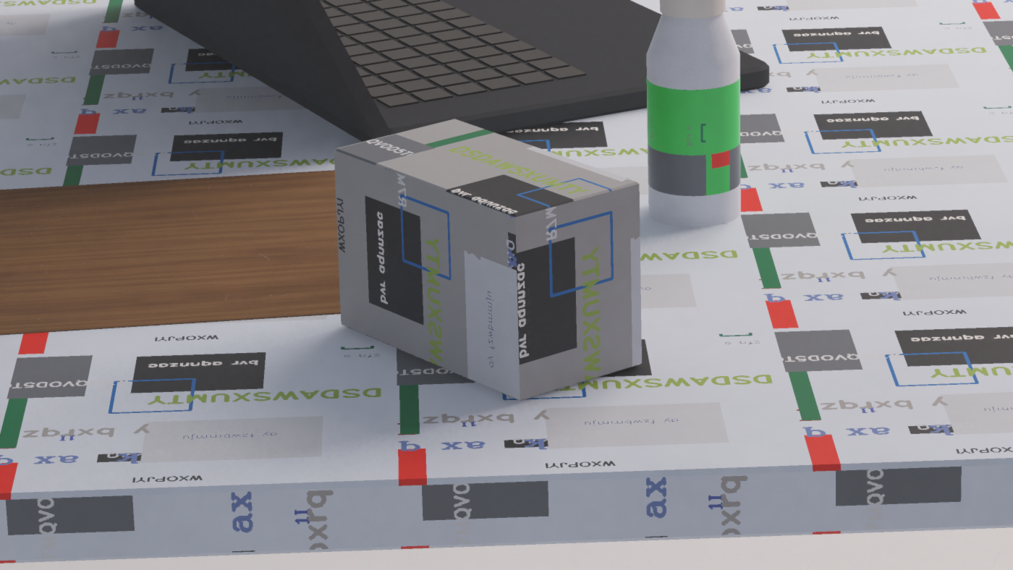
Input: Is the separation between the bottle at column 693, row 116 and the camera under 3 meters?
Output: Yes.
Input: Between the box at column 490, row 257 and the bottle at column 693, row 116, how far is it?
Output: 0.23 meters.
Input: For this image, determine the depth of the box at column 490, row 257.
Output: 1.56 meters.
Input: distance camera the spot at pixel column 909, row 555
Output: 3.32 meters.
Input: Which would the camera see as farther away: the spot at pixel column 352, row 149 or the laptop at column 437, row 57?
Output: The laptop at column 437, row 57.
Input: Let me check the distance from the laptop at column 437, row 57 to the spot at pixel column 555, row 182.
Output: 0.44 meters.
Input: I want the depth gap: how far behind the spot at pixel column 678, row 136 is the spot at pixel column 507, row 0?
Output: 0.35 meters.
